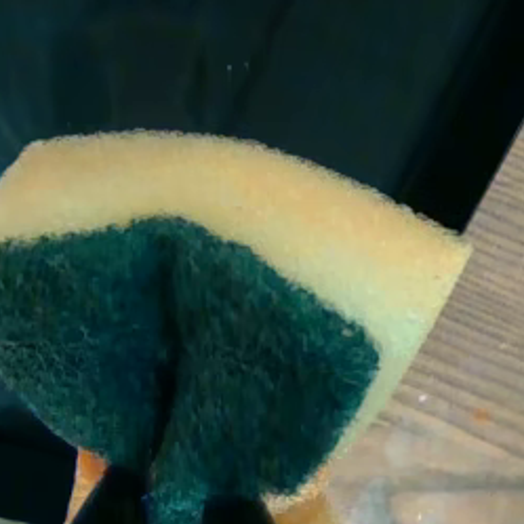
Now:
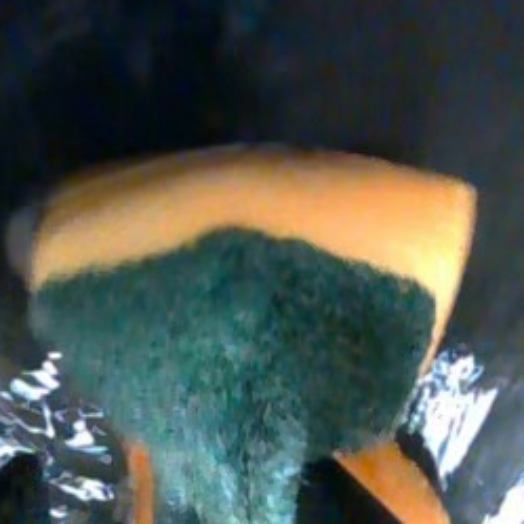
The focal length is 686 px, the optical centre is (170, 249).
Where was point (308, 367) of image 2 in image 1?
moved
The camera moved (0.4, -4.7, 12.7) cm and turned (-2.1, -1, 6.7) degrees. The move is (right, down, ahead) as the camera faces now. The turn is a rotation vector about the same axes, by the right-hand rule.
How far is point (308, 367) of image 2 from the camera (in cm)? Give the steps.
Same point in image 1: it moved, so can't triangulate
Estimated depth ~ 9.3 cm
